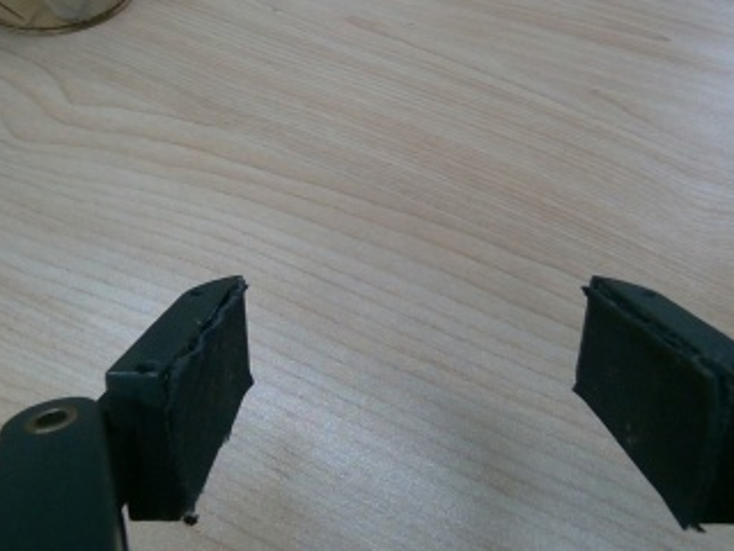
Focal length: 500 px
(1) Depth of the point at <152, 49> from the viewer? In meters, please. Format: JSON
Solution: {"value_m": 0.221}
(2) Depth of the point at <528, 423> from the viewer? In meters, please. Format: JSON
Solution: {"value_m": 0.134}
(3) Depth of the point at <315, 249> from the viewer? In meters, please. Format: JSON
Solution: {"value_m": 0.164}
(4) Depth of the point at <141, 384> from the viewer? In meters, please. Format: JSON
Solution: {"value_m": 0.065}
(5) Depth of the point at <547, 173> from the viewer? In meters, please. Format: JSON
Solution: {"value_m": 0.185}
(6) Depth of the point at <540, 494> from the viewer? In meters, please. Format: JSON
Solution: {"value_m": 0.125}
